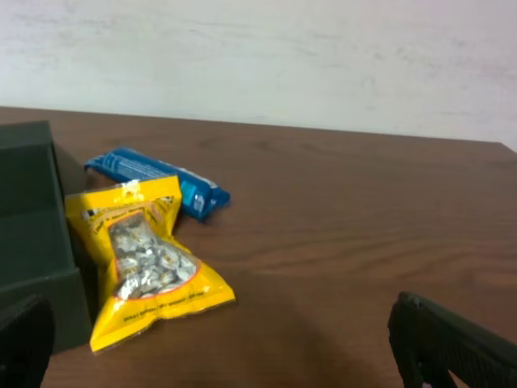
> Which border of the image, left or right, is nearer to the yellow bag located at [158, 283]?
A: left B: right
A
> After turning this image 90 degrees to the right, is the yellow bag located at [158, 283] in the top or bottom half?
A: top B: bottom
A
